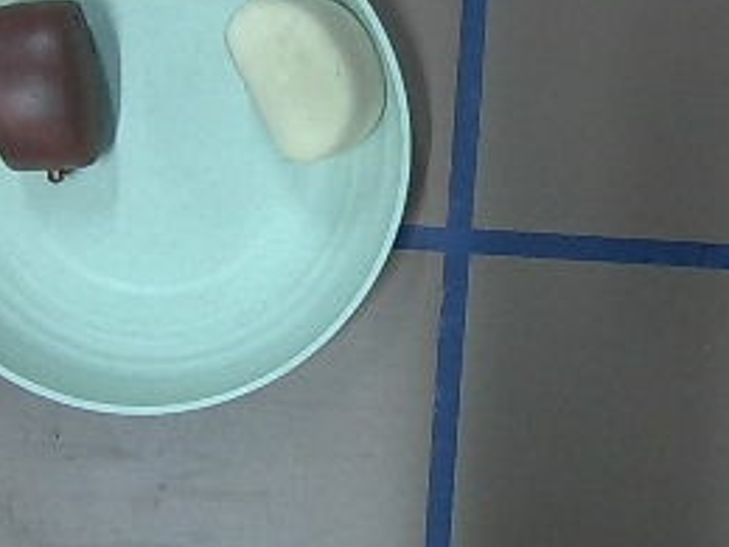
Next, the distance between the cream bun @ column 307, row 77 and the plate @ column 141, row 304. A rough figure will do. Don't use digits.
One hundred seventeen millimetres
Next, the distance between the spot at column 65, row 248 and the brown bun @ column 46, row 82. A rough figure will do. Don't use digits.
Seventy-three millimetres
Next, the distance between the spot at column 458, row 127 and the spot at column 562, row 262. A rough figure will do. Don't use digits.
Sixty-eight millimetres
Next, the distance between the spot at column 23, row 82 and the spot at column 307, row 214. A rough figure will do. Don't use digits.
One hundred fifteen millimetres
Next, the distance between the spot at column 335, row 155 and the spot at column 29, row 251. A rough figure will do. Don't use digits.
One hundred twenty-five millimetres
What's the depth of the brown bun @ column 46, row 82 in this frame? A rough figure will do. Don't use digits.
Four hundred seventy-three millimetres
